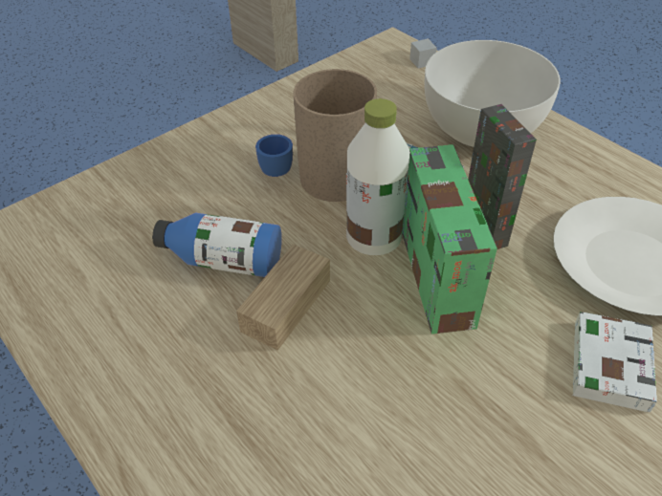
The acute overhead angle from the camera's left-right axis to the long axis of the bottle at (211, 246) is 13°.
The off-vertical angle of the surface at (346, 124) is 0°.
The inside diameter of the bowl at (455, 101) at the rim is 15.7 centimetres.
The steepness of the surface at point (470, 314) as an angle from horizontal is 90°.
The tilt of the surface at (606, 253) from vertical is 90°.
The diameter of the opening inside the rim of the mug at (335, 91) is 8.6 centimetres.
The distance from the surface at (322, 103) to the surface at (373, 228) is 18.4 centimetres.
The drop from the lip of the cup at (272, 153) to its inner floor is 2.9 centimetres.
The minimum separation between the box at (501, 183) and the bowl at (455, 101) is 7.1 centimetres.
